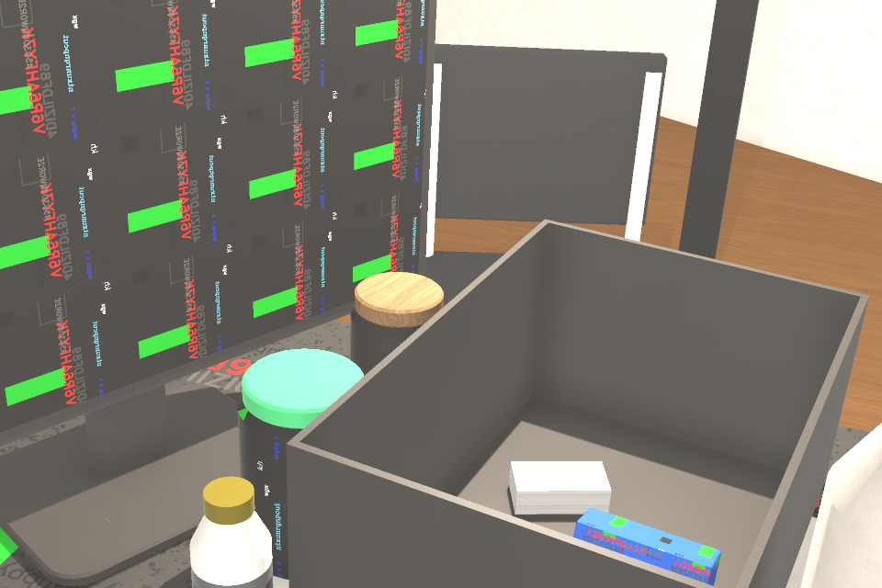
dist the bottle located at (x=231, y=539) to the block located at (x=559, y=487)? 285 millimeters
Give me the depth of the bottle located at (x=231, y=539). 682 millimeters
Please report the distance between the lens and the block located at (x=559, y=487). 872 millimeters
